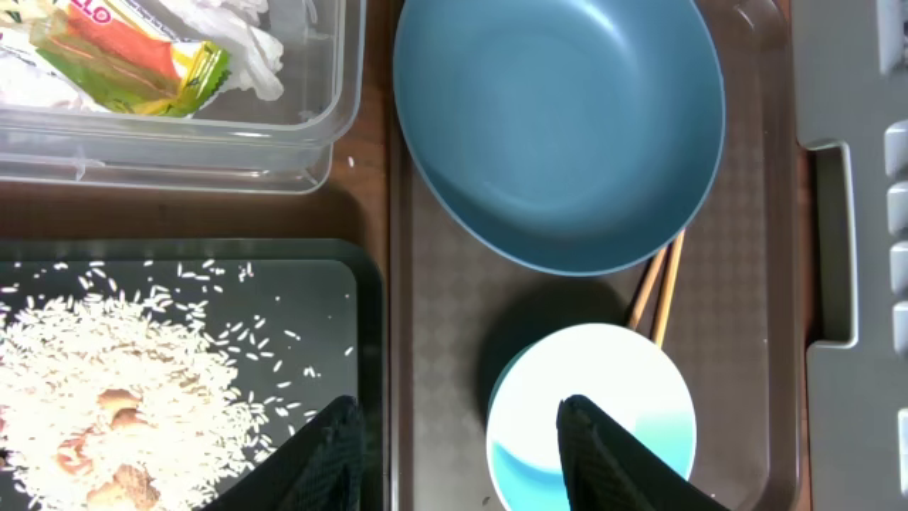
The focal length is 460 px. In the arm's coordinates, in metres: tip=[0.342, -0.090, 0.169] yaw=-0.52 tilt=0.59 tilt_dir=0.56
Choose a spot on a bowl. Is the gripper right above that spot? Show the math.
Bowl: at (596, 365)
Where the gripper would land: (363, 331)
Gap right in the picture ~ 0.142 m
Gap up in the picture ~ -0.022 m
Picture right, in the arm's axes = (cos(yaw), sin(yaw)) = (cos(-0.52), sin(-0.52)) = (0.868, -0.497)
Picture up, in the arm's axes = (-sin(yaw), cos(yaw)) = (0.497, 0.868)
Move = gap right * picture right + gap up * picture up = 0.142 * (0.868, -0.497) + (-0.022) * (0.497, 0.868) = (0.112, -0.090) m
Target = tip + move = (0.342, -0.090) + (0.112, -0.090) = (0.454, -0.180) m
Length of the move = sqrt(0.112**2 + (-0.090)**2) = 0.144 m
Lined up (within 0.02 m)? 0.144 >= 0.02, so no
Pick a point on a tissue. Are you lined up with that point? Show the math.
Tissue: at (233, 29)
Where the gripper would land: (363, 331)
Gap right in the picture ~ -0.065 m
Gap up in the picture ~ 0.137 m
Picture right, in the arm's axes = (cos(yaw), sin(yaw)) = (cos(-0.52), sin(-0.52)) = (0.868, -0.497)
Picture up, in the arm's axes = (-sin(yaw), cos(yaw)) = (0.497, 0.868)
Move = gap right * picture right + gap up * picture up = -0.065 * (0.868, -0.497) + 0.137 * (0.497, 0.868) = (0.012, 0.151) m
Target = tip + move = (0.342, -0.090) + (0.012, 0.151) = (0.354, 0.061) m
Length of the move = sqrt(0.012**2 + 0.151**2) = 0.151 m
Lined up (within 0.02 m)? 0.151 >= 0.02, so no
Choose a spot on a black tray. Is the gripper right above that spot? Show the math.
Black tray: at (366, 307)
Where the gripper would land: (363, 331)
Gap right in the picture ~ 0.001 m
Gap up in the picture ~ 0.014 m
Picture right, in the arm's axes = (cos(yaw), sin(yaw)) = (cos(-0.52), sin(-0.52)) = (0.868, -0.497)
Picture up, in the arm's axes = (-sin(yaw), cos(yaw)) = (0.497, 0.868)
Move = gap right * picture right + gap up * picture up = 0.001 * (0.868, -0.497) + 0.014 * (0.497, 0.868) = (0.008, 0.012) m
Target = tip + move = (0.342, -0.090) + (0.008, 0.012) = (0.350, -0.078) m
Length of the move = sqrt(0.008**2 + 0.012**2) = 0.014 m
Lined up (within 0.02 m)? 0.014 < 0.02, so yes
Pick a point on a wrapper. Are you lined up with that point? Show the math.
Wrapper: at (128, 57)
Where the gripper would land: (363, 331)
Gap right in the picture ~ -0.100 m
Gap up in the picture ~ 0.114 m
Picture right, in the arm's axes = (cos(yaw), sin(yaw)) = (cos(-0.52), sin(-0.52)) = (0.868, -0.497)
Picture up, in the arm's axes = (-sin(yaw), cos(yaw)) = (0.497, 0.868)
Move = gap right * picture right + gap up * picture up = -0.100 * (0.868, -0.497) + 0.114 * (0.497, 0.868) = (-0.030, 0.149) m
Target = tip + move = (0.342, -0.090) + (-0.030, 0.149) = (0.312, 0.059) m
Length of the move = sqrt((-0.030)**2 + 0.149**2) = 0.152 m
Lined up (within 0.02 m)? 0.152 >= 0.02, so no
